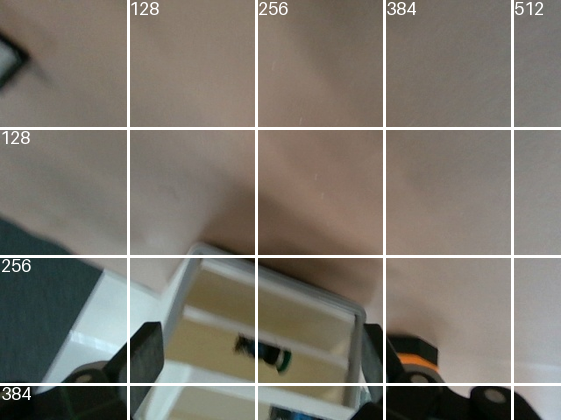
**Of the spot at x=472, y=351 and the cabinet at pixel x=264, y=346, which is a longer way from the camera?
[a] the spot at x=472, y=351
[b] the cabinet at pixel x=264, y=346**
a

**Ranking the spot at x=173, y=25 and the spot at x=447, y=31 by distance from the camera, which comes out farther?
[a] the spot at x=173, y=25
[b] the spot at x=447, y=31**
a

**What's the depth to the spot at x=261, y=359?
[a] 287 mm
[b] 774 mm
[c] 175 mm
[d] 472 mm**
d

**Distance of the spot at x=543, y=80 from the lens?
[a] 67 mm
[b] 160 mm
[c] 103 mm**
b

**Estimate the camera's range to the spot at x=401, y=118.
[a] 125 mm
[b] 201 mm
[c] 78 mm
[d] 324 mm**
b

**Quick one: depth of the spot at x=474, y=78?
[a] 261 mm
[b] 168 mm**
b

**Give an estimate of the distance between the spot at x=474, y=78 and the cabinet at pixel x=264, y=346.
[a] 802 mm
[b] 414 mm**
b

